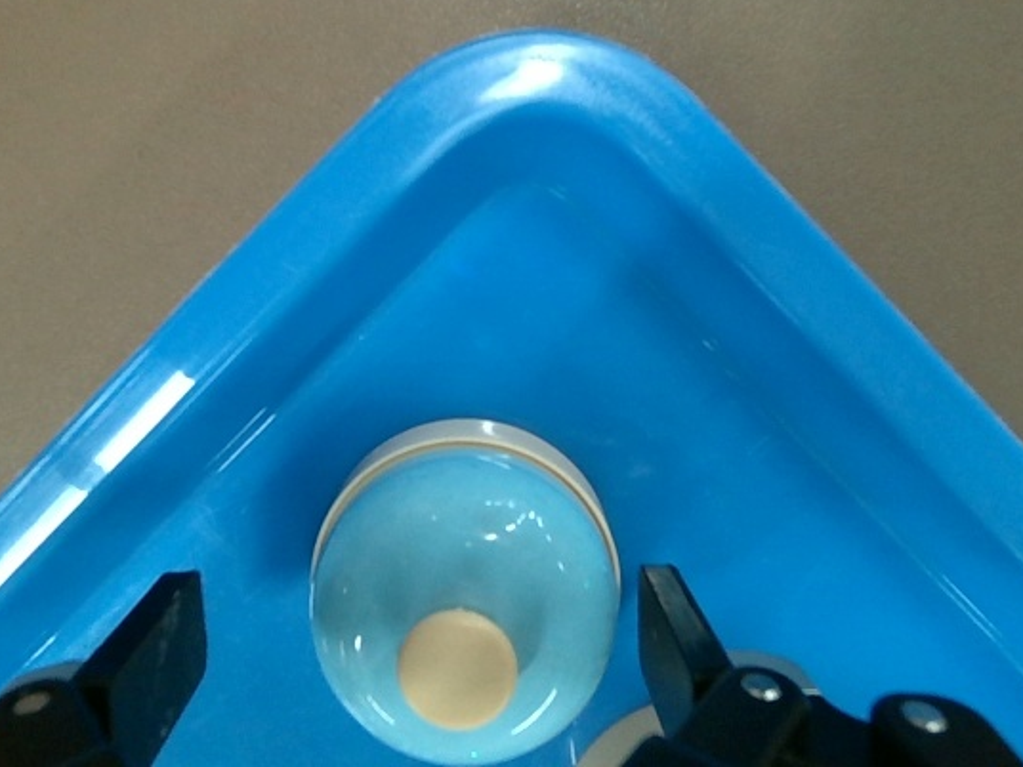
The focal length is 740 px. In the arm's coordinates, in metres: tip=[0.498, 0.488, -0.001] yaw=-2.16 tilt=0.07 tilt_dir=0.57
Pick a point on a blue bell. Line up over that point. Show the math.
Blue bell: at (462, 601)
Spot straight below the gripper: (421, 580)
Error right in the picture ≈ 0.012 m
Error up in the picture ≈ 0.015 m (measured in the arm's xy plane; from this camera angle, the point appears below the landing spot)
Picture right, in the arm's axes = (cos(yaw), sin(yaw)) = (cos(-2.16), sin(-2.16)) = (-0.556, -0.831)
Picture up, in the arm's axes = (-sin(yaw), cos(yaw)) = (0.831, -0.556)
Move = error right × picture right + error up × picture up = 0.012 × (-0.556, -0.831) + 0.015 × (0.831, -0.556) = (0.006, -0.018) m
Goal = tip + move = (0.498, 0.488) + (0.006, -0.018) = (0.504, 0.470) m
Length of the move = √(0.006² + (-0.018)²) = 0.019 m
Already lined up (within 0.02 m)? 0.019 < 0.02, so yes
